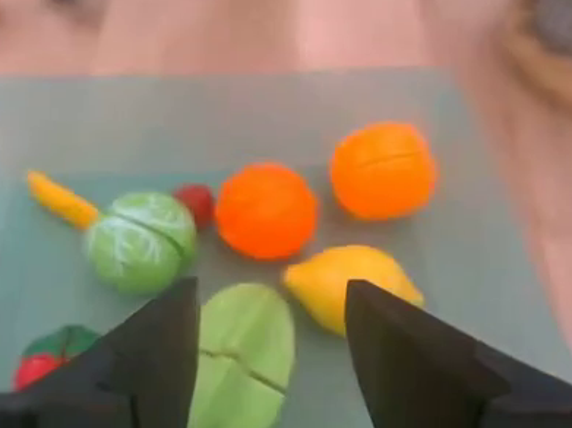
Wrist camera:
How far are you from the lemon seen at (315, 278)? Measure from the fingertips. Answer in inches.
4.6 inches away.
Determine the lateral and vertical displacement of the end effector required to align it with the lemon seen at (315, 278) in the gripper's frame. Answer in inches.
Shift 1.2 inches right and 1.7 inches down.
